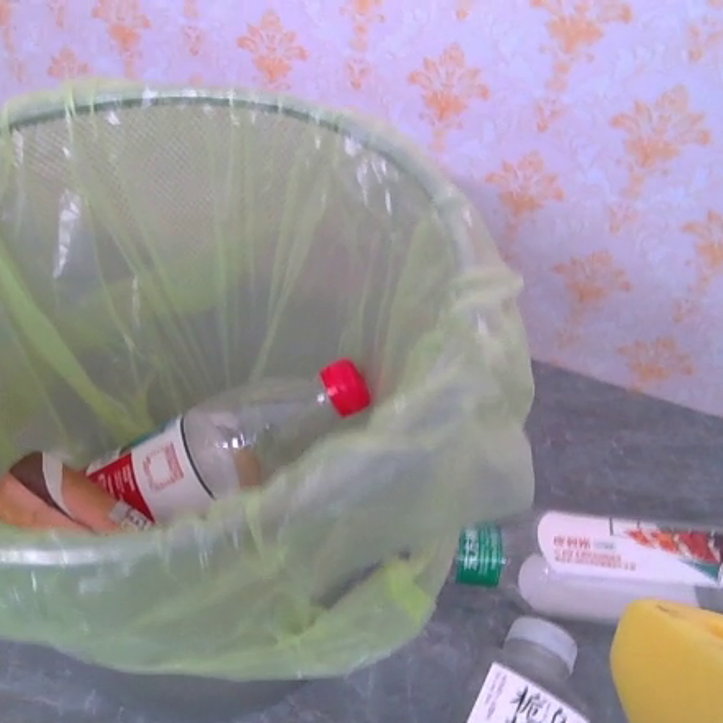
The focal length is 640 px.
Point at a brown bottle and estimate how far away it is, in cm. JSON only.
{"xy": [43, 491], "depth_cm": 32.7}
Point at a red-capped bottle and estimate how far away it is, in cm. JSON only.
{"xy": [215, 451], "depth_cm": 36.0}
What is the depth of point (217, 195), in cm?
36.0
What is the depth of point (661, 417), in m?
0.540
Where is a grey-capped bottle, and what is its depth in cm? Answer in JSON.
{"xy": [522, 722], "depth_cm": 34.3}
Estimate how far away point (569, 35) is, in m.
0.401
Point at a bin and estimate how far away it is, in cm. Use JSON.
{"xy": [472, 304], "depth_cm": 21.3}
